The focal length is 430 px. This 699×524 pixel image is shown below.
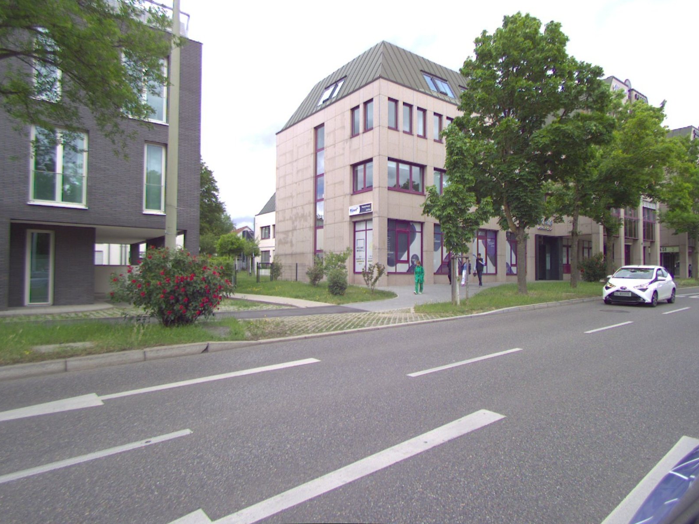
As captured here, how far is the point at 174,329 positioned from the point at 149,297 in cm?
99

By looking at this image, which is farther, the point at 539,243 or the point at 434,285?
the point at 539,243

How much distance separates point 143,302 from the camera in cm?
839

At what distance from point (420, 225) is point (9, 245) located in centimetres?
1956

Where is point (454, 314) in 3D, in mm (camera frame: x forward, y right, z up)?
(11903, 2841, -1375)

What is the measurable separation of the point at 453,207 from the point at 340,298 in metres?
5.95

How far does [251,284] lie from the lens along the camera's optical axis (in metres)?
26.1

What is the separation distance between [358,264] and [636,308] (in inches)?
562

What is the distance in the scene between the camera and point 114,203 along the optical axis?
15573mm

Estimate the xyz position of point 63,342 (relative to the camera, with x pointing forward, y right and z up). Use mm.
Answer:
(6906, -4653, -1253)

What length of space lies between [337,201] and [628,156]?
49.4ft

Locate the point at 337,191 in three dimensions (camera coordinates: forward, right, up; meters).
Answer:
(26.64, -0.72, 4.19)

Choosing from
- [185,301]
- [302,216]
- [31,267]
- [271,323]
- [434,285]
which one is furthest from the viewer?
[302,216]

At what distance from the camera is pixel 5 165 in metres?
13.7

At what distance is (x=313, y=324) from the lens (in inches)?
404

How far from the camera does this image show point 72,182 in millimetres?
14995

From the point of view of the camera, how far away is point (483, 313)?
41.1ft

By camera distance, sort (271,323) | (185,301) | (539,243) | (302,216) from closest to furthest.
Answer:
(185,301), (271,323), (302,216), (539,243)

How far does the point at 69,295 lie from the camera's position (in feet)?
52.1

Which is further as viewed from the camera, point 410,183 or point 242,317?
point 410,183

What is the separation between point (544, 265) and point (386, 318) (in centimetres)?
2850

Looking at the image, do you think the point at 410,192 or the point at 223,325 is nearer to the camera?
the point at 223,325

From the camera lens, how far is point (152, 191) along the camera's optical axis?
1669 centimetres
